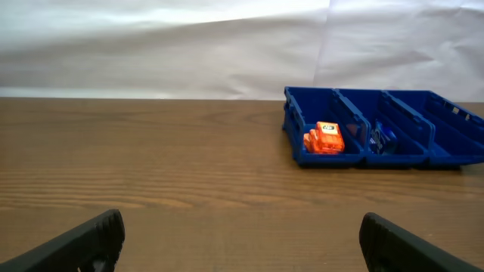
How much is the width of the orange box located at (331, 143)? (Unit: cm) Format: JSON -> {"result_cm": 3.6}
